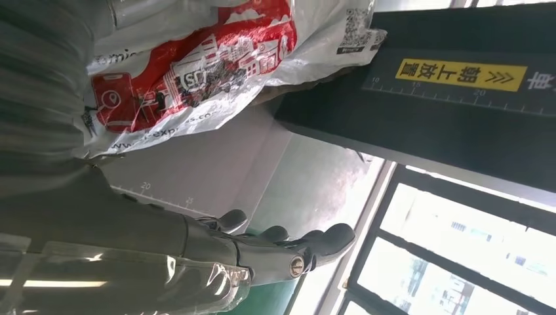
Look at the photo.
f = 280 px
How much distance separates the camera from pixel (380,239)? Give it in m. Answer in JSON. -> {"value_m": 2.4}
